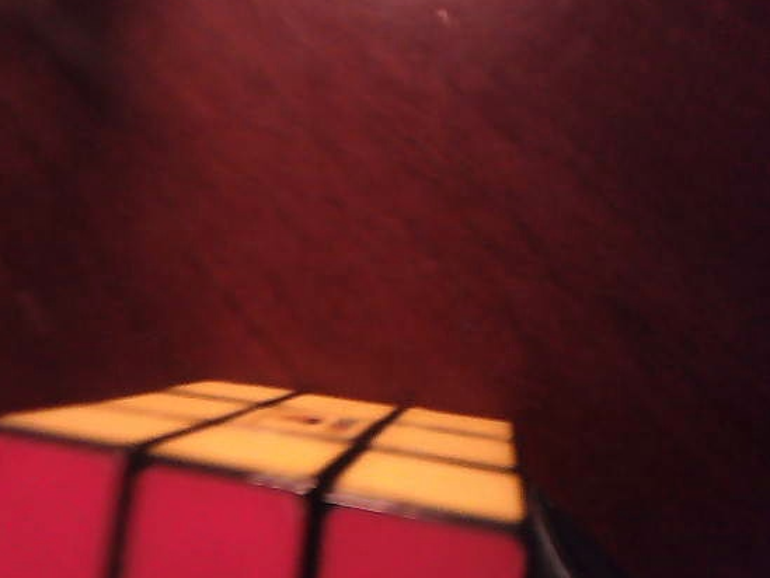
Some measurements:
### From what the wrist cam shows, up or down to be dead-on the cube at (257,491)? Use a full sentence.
For the jaws to point directly at the cube at (257,491), the camera frame direction is up.

